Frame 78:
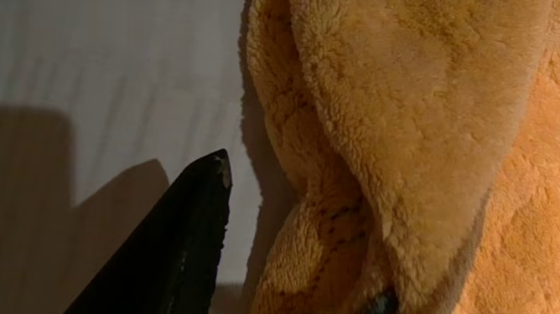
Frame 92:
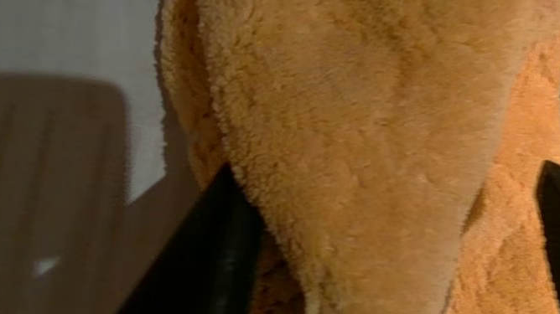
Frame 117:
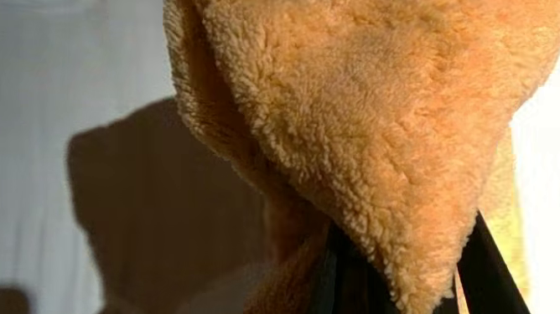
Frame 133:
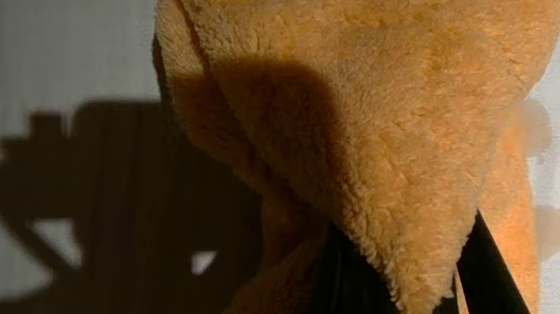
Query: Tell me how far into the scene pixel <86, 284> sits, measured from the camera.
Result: 0.173 m.
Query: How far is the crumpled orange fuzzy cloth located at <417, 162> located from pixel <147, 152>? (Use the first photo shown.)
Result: 0.089 m.
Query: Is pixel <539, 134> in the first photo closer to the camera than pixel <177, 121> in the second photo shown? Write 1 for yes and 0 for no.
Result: 0
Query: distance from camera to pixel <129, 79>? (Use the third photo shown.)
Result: 0.291 m.
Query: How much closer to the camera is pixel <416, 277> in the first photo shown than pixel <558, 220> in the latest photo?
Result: 0.059 m.
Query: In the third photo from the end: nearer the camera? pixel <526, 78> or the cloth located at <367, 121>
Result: The cloth located at <367, 121>.
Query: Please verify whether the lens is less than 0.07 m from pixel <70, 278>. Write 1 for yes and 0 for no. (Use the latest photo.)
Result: 0
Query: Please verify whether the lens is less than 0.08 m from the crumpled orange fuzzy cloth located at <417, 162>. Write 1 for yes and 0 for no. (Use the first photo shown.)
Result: 0
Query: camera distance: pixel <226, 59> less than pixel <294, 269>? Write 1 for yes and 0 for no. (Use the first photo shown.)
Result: 0
